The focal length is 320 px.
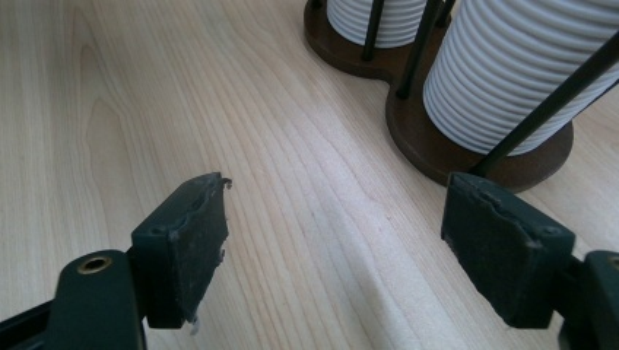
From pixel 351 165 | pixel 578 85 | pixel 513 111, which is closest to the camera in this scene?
pixel 578 85

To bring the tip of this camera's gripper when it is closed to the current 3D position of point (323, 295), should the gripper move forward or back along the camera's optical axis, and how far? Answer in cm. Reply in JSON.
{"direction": "forward", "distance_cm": 4.3}

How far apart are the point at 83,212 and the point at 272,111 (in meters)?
0.124

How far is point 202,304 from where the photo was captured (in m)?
0.154

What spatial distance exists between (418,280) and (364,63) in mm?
139

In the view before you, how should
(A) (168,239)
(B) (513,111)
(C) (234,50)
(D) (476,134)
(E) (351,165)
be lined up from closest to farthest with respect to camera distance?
(A) (168,239) → (B) (513,111) → (D) (476,134) → (E) (351,165) → (C) (234,50)

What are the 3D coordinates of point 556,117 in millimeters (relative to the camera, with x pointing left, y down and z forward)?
(-115, -27, 146)

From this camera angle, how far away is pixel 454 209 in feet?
0.308

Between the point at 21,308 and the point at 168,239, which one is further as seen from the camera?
the point at 21,308

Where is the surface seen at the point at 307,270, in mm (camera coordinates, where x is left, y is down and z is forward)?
(1, 49, 161)

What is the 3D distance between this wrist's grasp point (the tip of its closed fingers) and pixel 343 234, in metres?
0.063

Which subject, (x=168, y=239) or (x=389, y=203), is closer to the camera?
(x=168, y=239)

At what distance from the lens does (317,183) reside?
183mm

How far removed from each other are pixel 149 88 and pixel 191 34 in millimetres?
58

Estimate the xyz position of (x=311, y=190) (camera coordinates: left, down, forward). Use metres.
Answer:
(-0.002, 0.009, 0.181)

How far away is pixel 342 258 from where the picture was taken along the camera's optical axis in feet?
0.536

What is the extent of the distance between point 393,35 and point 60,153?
0.224 metres

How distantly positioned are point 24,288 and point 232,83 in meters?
0.163

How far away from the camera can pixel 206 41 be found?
23.9cm

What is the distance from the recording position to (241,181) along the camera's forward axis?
0.606 feet

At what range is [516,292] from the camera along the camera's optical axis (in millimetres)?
69

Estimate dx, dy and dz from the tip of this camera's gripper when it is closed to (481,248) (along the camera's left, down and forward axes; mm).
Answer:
(-36, 13, -31)

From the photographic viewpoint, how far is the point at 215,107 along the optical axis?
0.210 m

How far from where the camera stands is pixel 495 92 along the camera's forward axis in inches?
5.58

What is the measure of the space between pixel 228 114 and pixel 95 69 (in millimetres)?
111

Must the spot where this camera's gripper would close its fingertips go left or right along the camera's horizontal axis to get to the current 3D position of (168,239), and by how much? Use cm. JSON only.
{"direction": "left", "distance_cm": 3.6}
